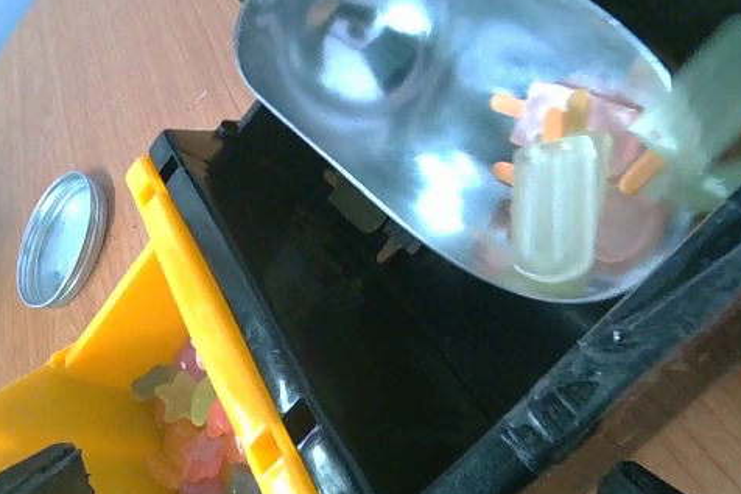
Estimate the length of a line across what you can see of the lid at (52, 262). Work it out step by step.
Physical span ≈ 8.7 cm
Edges: (33, 308), (89, 178)
Apparent span = √((89 − 33)² + (308 − 178)²) = 142 px
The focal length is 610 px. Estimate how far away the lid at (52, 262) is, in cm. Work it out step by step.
Distance = focal length × physical span / apparent span = 610 × 8.7 / 142 = 37.4 cm
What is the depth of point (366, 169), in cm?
13.0
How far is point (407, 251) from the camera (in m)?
0.204
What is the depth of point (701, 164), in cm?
10.7
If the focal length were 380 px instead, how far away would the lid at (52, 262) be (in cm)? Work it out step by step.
Distance = focal length × physical span / apparent span = 380 × 8.7 / 142 = 23.3 cm
